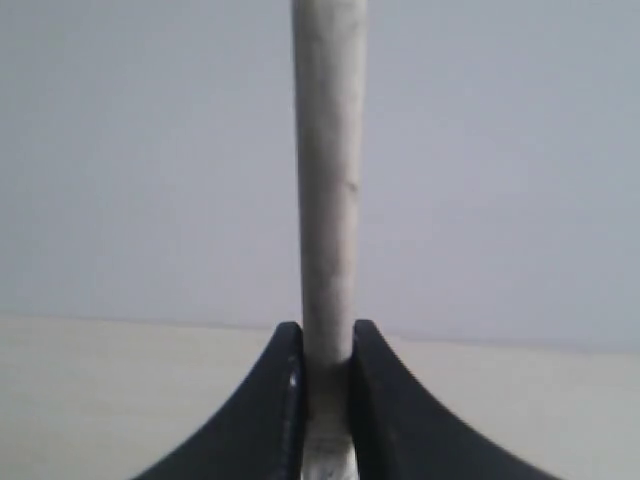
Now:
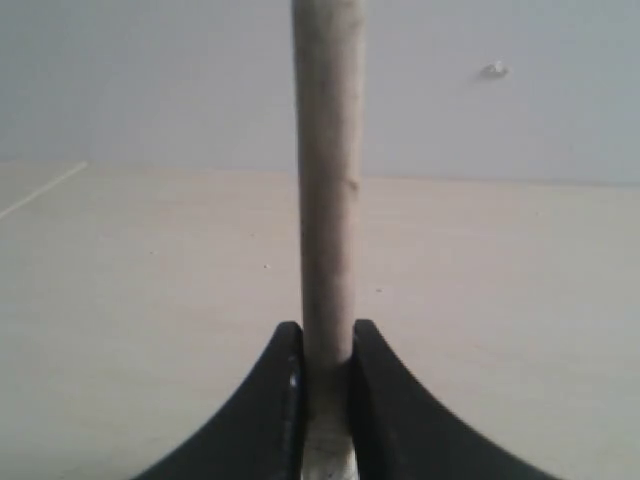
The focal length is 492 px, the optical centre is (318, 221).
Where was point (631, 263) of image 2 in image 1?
out of view
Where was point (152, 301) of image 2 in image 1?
out of view
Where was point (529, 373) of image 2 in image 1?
out of view
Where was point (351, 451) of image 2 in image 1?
moved
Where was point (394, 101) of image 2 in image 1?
[197, 260]
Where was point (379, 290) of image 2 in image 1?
out of view
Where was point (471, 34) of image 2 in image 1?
[273, 199]
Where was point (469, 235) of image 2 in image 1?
hidden
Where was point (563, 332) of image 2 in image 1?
out of view
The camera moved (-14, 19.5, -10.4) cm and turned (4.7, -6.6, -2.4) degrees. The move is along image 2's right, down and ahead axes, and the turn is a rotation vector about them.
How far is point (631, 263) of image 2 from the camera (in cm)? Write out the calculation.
Same point in image 1: out of view, so can't triangulate
Estimated depth ≈ 41.5 cm
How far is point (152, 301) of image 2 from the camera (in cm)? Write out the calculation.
Same point in image 1: out of view, so can't triangulate
Estimated depth ≈ 40.1 cm
